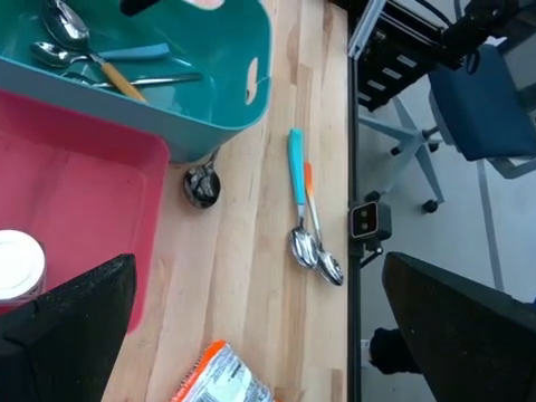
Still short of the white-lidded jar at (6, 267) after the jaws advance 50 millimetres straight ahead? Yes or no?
yes
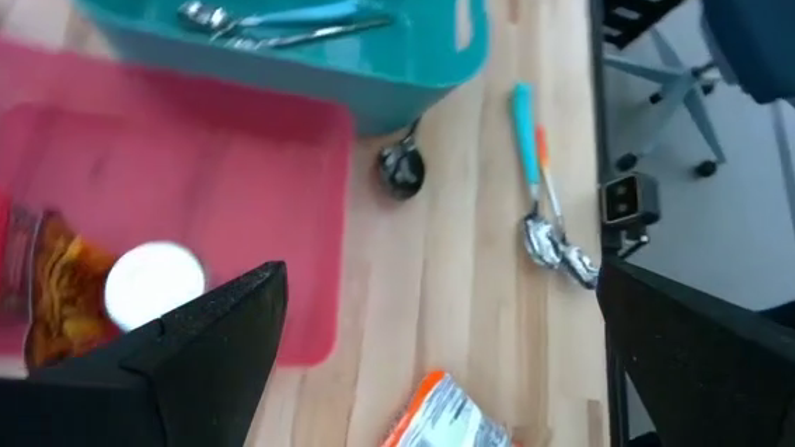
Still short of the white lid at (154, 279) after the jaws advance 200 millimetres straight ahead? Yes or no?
no
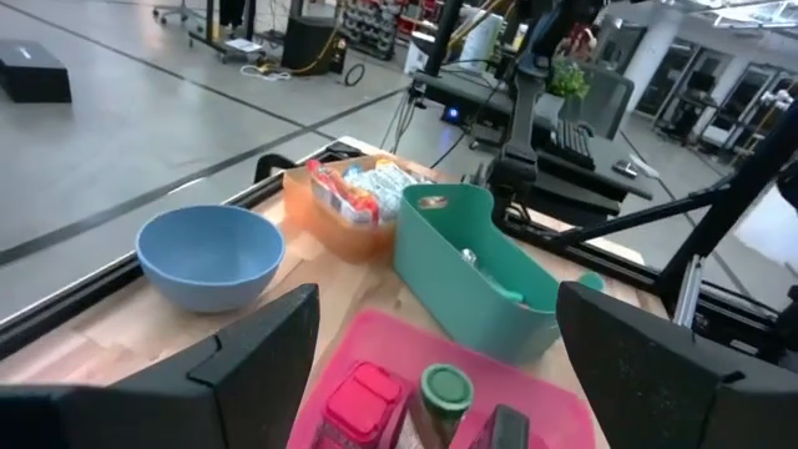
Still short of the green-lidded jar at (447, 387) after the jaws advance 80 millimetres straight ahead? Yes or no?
yes
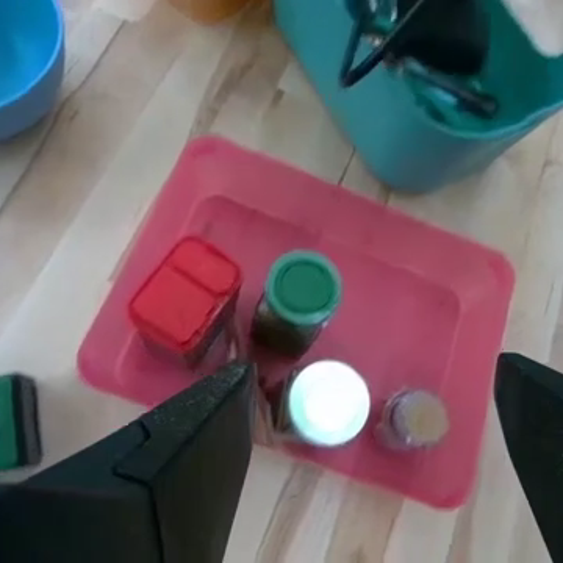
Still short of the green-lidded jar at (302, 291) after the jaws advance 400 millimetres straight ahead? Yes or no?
no
